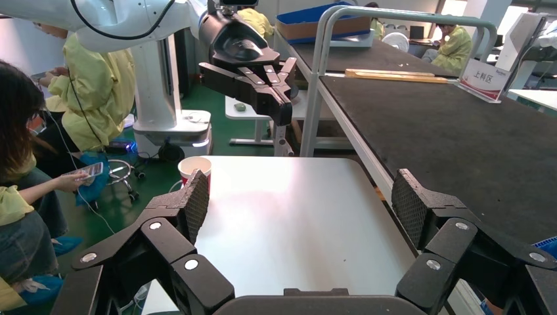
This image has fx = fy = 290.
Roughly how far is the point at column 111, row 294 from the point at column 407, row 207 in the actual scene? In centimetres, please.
12.1 centimetres
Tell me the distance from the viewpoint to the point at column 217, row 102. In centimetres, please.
365.5 centimetres
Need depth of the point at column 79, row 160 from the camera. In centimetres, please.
168.7 centimetres
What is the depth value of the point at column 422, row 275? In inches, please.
3.0 inches
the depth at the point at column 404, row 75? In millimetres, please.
1239 millimetres
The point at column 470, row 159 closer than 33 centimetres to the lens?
No
